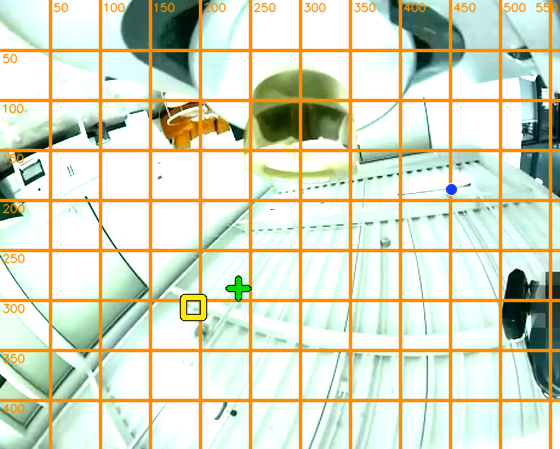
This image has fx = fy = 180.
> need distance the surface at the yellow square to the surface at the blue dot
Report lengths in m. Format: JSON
{"value_m": 4.70}
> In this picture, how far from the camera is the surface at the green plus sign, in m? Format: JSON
{"value_m": 2.67}
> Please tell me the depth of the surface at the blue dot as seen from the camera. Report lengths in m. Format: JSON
{"value_m": 2.42}
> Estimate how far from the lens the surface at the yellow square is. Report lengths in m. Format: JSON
{"value_m": 2.62}
